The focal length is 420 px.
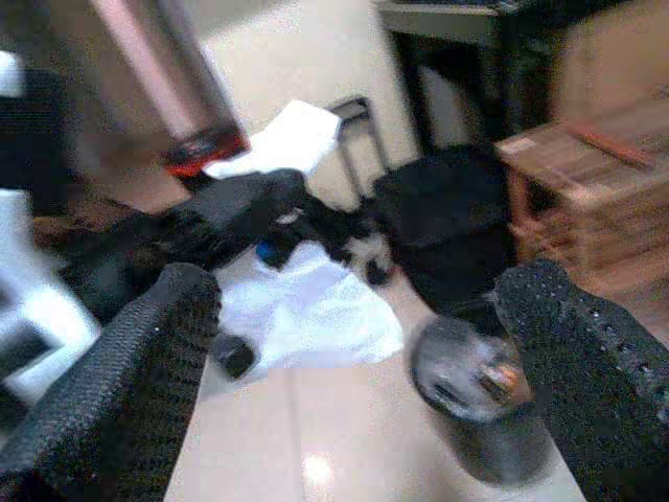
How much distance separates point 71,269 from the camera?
0.118 metres

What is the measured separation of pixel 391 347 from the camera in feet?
0.721

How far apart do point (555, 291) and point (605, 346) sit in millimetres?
18

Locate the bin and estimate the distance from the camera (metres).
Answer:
[483, 405], 0.627 metres

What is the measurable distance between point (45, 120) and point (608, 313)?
144mm

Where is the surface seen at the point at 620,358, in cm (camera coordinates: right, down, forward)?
(4.3, 1.7, 6.3)

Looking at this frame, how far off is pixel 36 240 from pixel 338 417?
34.06 inches

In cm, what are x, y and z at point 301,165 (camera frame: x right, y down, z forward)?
(-1.6, -3.9, 20.4)

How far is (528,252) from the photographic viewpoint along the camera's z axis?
808mm

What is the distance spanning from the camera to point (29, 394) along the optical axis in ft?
0.350

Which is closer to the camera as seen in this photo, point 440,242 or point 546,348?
point 546,348

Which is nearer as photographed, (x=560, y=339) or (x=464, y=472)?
(x=560, y=339)

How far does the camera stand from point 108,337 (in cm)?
6.8

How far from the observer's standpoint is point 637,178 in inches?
22.48

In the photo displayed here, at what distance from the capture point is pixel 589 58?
2.396 ft

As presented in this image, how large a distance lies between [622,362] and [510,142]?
2.512 feet

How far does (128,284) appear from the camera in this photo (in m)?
0.129

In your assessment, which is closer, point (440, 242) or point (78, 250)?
point (78, 250)
